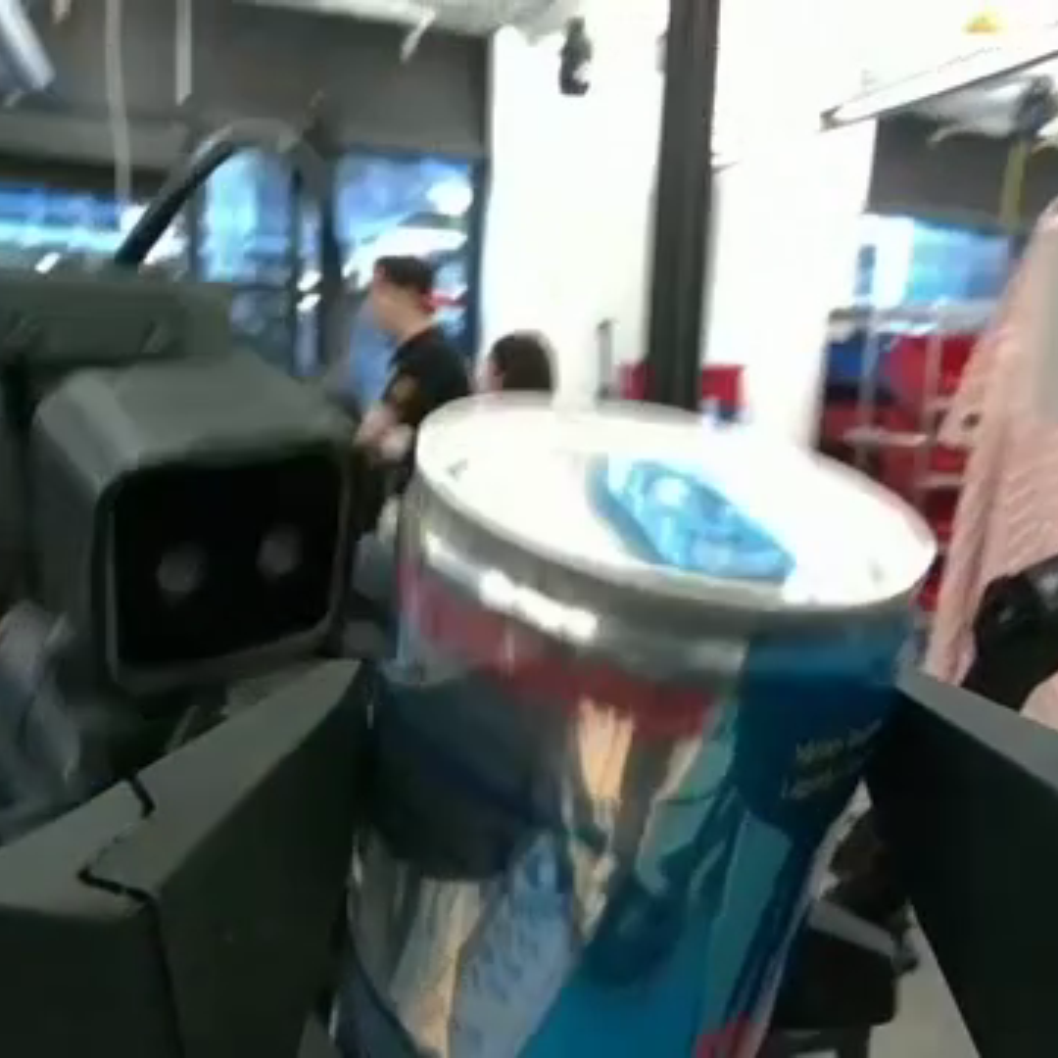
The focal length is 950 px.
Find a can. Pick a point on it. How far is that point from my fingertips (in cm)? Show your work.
Where the fingertips would meet: at (612, 703), depth ≈ 11.0 cm
Can: at (648, 583), depth ≈ 8.1 cm
Ahead = object depth - fingertip depth = 8.1 - 11.0 = -2.9 cm
Right of the fingertips ≈ 0.0 cm
Down from the fingertips ≈ -1.5 cm
Total distance = sqrt(ahead^2 + right^2 + down^2) = sqrt((-2.9)^2 + 0.0^2 + (-1.5)^2) = 3.3 cm
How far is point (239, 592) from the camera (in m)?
0.159
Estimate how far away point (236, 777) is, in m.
0.075
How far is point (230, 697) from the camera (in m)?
0.164
